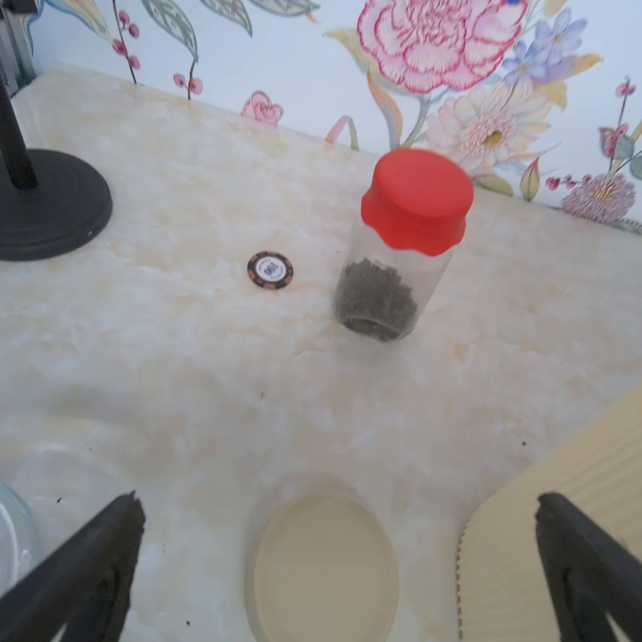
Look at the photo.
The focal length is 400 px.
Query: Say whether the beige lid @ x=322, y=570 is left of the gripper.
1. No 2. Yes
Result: 2.
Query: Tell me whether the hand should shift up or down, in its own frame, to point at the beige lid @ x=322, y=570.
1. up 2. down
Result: 2.
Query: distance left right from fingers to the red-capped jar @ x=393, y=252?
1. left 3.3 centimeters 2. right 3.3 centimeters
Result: 2.
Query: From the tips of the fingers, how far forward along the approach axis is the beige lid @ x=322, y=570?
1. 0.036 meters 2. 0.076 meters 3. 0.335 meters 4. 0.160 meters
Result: 2.
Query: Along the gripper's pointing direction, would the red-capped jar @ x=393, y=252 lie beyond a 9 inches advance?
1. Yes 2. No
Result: 2.
